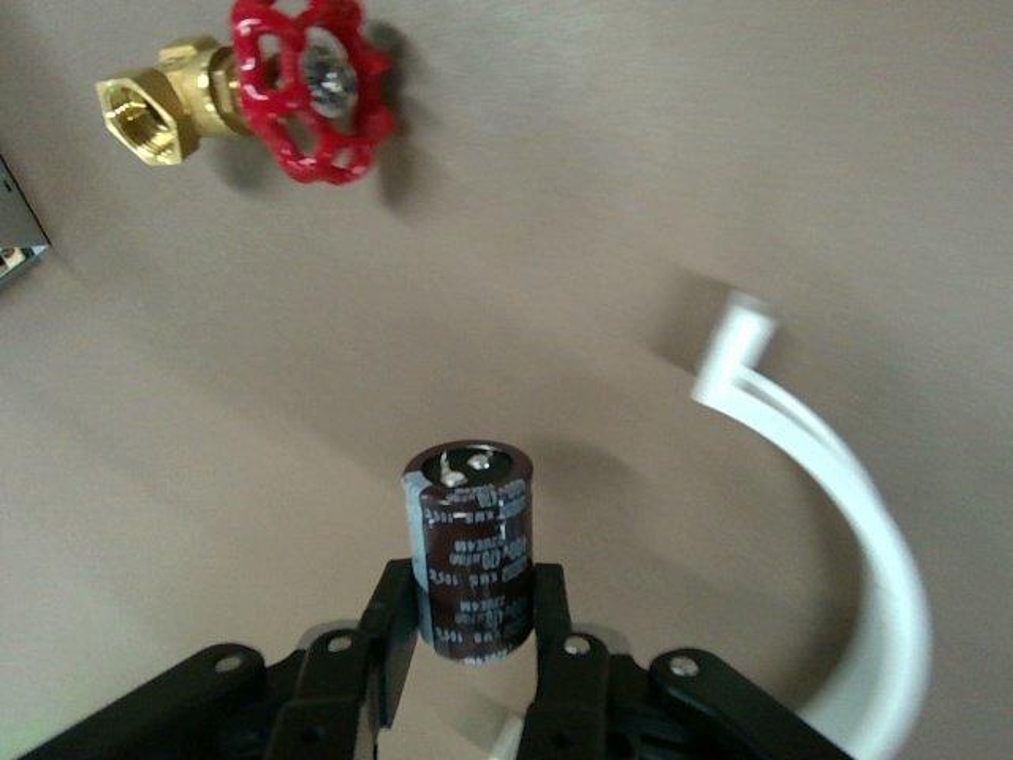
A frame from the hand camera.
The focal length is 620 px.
- Give me the width of the dark brown capacitor, please. Use inches. Number only.
= 1.1
- Say how far the red-handled brass valve at column 303, row 89 is from the dark brown capacitor at column 469, row 531. Use inches. Number only.
= 4.1
- Work out how long the dark brown capacitor is. Use inches. Number only.
= 2.0
- distance camera the red-handled brass valve
Use inches. Number only.
= 5.4
- What's the camera's distance to the dark brown capacitor (inches)? Number only.
= 5.2
